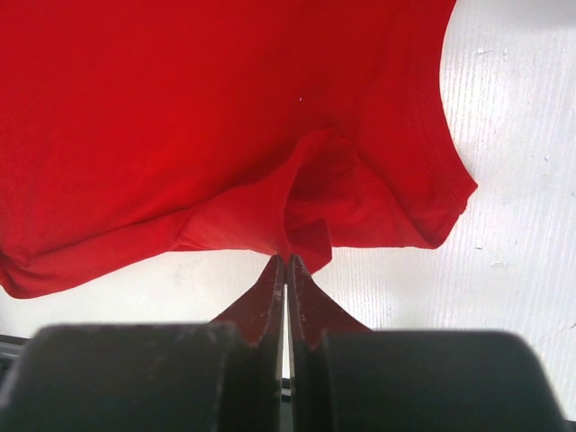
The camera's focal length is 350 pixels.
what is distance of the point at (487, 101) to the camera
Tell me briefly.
The depth is 25.2cm.
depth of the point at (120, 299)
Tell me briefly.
Approximately 43.5cm.
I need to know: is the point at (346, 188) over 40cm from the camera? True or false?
false
